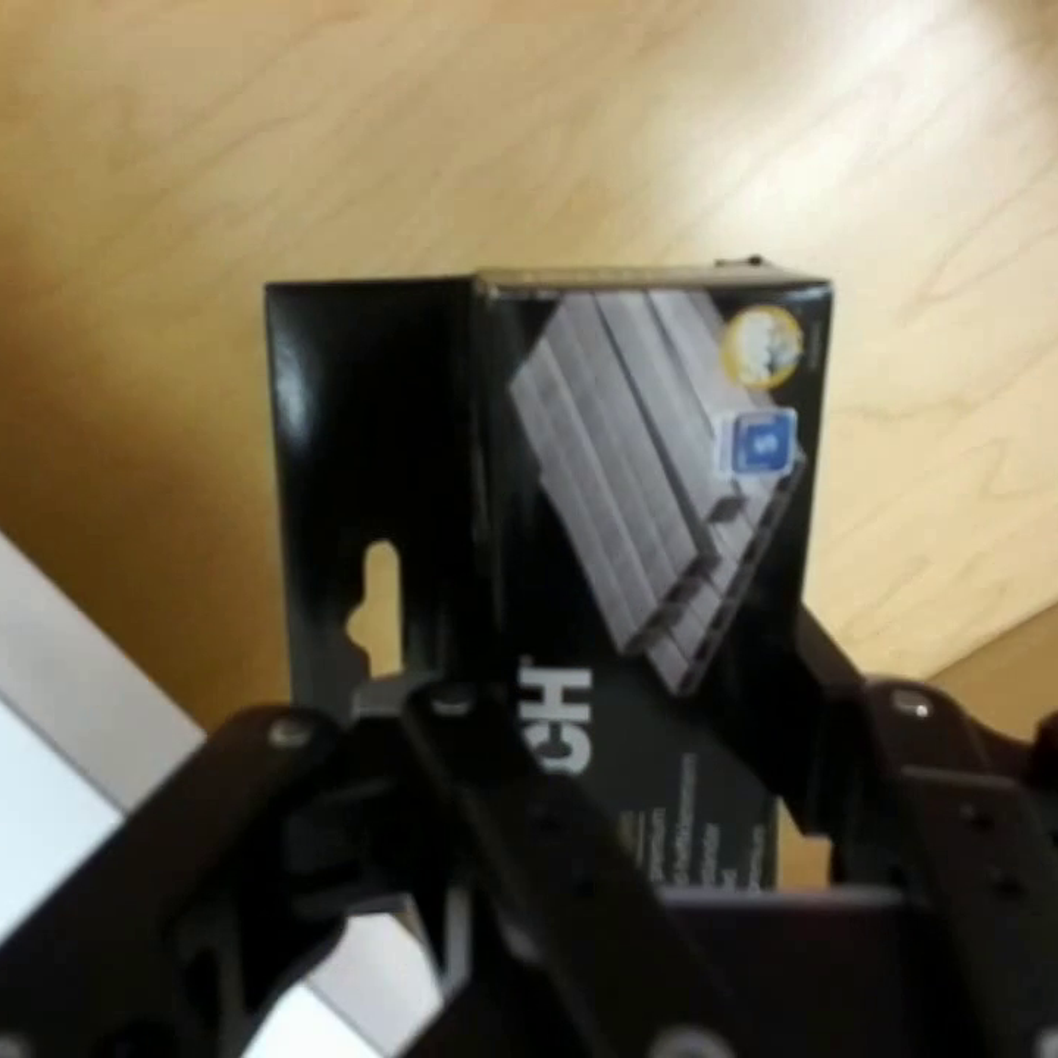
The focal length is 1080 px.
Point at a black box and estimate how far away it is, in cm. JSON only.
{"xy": [547, 423], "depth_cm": 12.9}
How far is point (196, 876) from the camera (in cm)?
9.6
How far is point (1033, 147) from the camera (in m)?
0.290
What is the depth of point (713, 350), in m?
0.127
